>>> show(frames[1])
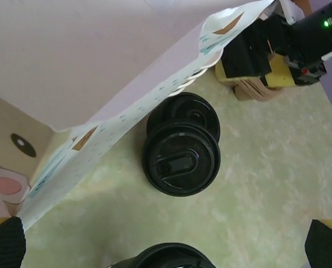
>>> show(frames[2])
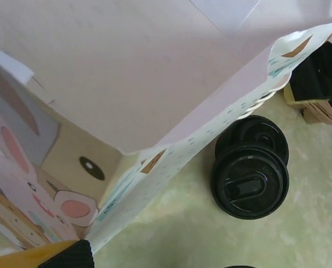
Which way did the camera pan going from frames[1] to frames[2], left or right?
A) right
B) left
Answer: B
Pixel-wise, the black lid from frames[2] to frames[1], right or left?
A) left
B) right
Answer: A
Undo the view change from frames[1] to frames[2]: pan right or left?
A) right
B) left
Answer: A
